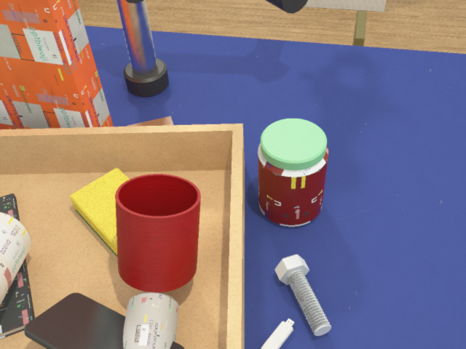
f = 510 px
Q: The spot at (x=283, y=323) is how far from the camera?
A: around 0.539 m
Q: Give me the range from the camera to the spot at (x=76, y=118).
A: around 0.680 m
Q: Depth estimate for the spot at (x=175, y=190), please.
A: around 0.550 m
